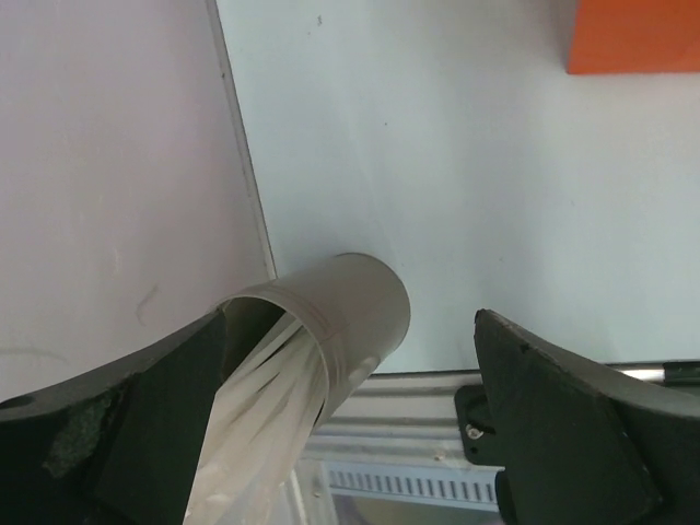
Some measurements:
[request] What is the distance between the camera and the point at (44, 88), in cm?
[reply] The depth is 30.3 cm.
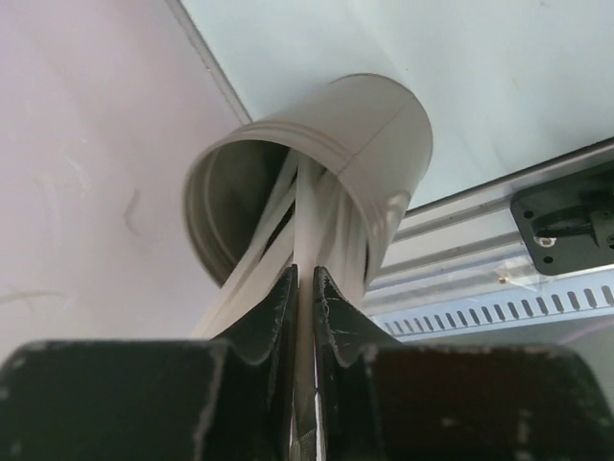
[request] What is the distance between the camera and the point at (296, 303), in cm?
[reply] The depth is 11.3 cm.
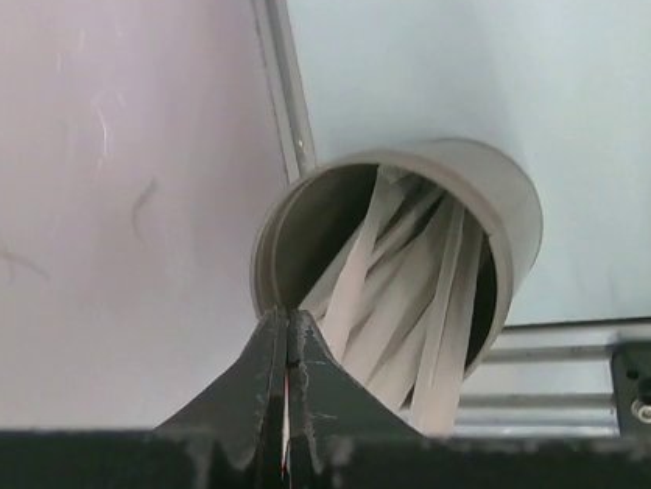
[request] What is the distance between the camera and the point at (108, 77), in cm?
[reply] The depth is 31.1 cm.
